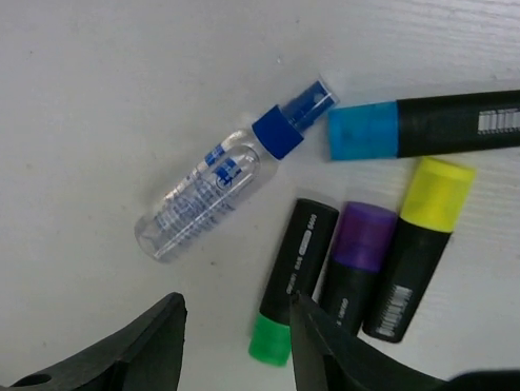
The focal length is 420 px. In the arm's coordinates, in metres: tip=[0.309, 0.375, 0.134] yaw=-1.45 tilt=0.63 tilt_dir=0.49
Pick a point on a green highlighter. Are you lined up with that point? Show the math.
Green highlighter: pixel (308, 233)
Where the gripper would land if lowered straight down: (283, 236)
Offset right in the picture ≈ 0.015 m
Offset up in the picture ≈ 0.003 m
Picture right, in the arm's axes = (cos(yaw), sin(yaw)) = (cos(-1.45), sin(-1.45)) = (0.121, -0.993)
Picture up, in the arm's axes = (-sin(yaw), cos(yaw)) = (0.993, 0.121)
Move = offset right × picture right + offset up × picture up = 0.015 × (0.121, -0.993) + 0.003 × (0.993, 0.121) = (0.005, -0.015) m
Goal = tip + move = (0.309, 0.375) + (0.005, -0.015) = (0.314, 0.360) m
Distance to move = √(0.005² + (-0.015)²) = 0.016 m
Lined up (within 0.02 m)? 0.016 < 0.02, so yes
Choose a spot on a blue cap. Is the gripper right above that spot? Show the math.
Blue cap: pixel (362, 132)
Where the gripper would land if lowered straight down: (283, 236)
Offset right in the picture ≈ 0.039 m
Offset up in the picture ≈ 0.056 m
Picture right, in the arm's axes = (cos(yaw), sin(yaw)) = (cos(-1.45), sin(-1.45)) = (0.121, -0.993)
Picture up, in the arm's axes = (-sin(yaw), cos(yaw)) = (0.993, 0.121)
Move = offset right × picture right + offset up × picture up = 0.039 × (0.121, -0.993) + 0.056 × (0.993, 0.121) = (0.060, -0.032) m
Goal = tip + move = (0.309, 0.375) + (0.060, -0.032) = (0.369, 0.343) m
Distance to move = √(0.060² + (-0.032)²) = 0.068 m
Lined up (within 0.02 m)? 0.068 ≥ 0.02, so no
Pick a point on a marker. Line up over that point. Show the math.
Marker: pixel (463, 122)
Where the gripper would land if lowered straight down: (283, 236)
Offset right in the picture ≈ 0.083 m
Offset up in the picture ≈ 0.059 m
Picture right, in the arm's axes = (cos(yaw), sin(yaw)) = (cos(-1.45), sin(-1.45)) = (0.121, -0.993)
Picture up, in the arm's axes = (-sin(yaw), cos(yaw)) = (0.993, 0.121)
Move = offset right × picture right + offset up × picture up = 0.083 × (0.121, -0.993) + 0.059 × (0.993, 0.121) = (0.069, -0.075) m
Goal = tip + move = (0.309, 0.375) + (0.069, -0.075) = (0.378, 0.300) m
Distance to move = √(0.069² + (-0.075)²) = 0.102 m
Already lined up (within 0.02 m)? 0.102 ≥ 0.02, so no
